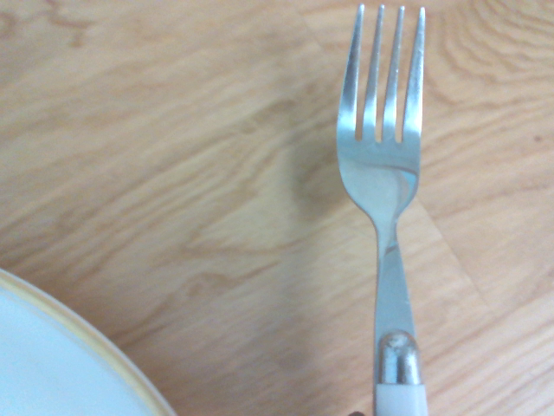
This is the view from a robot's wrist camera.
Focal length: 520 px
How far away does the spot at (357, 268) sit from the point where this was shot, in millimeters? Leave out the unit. 179
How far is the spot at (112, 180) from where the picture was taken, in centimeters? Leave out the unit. 18.2
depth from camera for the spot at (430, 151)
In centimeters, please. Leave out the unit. 18.8
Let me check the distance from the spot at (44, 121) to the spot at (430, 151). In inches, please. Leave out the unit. 5.4
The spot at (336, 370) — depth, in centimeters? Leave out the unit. 17.2
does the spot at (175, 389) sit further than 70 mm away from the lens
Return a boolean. True
